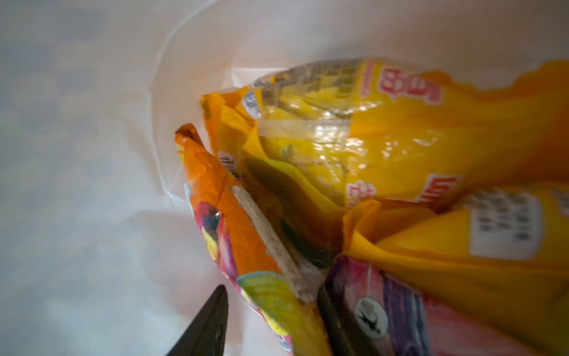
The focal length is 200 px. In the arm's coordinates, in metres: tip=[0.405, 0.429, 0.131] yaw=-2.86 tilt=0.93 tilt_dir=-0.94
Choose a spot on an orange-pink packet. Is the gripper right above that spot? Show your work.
Orange-pink packet: pixel (221, 215)
Going straight down, the gripper lands at: (276, 292)
Error right in the image ≈ -0.010 m
Error up in the image ≈ 0.029 m
Image right, in the arm's axes = (cos(yaw), sin(yaw)) = (cos(-2.86), sin(-2.86)) = (-0.961, -0.278)
Image up, in the arm's axes = (-sin(yaw), cos(yaw)) = (0.278, -0.961)
Move = error right × image right + error up × image up = -0.010 × (-0.961, -0.278) + 0.029 × (0.278, -0.961) = (0.018, -0.025) m
Goal = tip + move = (0.405, 0.429) + (0.018, -0.025) = (0.423, 0.404) m
Distance to move = √(0.018² + (-0.025)²) = 0.031 m
Lined up (within 0.02 m)? 0.031 ≥ 0.02, so no
